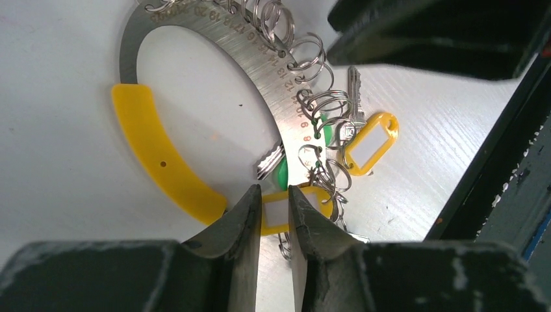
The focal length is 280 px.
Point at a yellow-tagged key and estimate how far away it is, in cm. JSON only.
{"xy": [373, 141], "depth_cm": 17.8}
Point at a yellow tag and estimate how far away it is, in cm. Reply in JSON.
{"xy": [274, 201], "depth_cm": 14.9}
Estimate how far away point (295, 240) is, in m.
0.085
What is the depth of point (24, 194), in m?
0.122
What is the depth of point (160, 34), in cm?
13.3
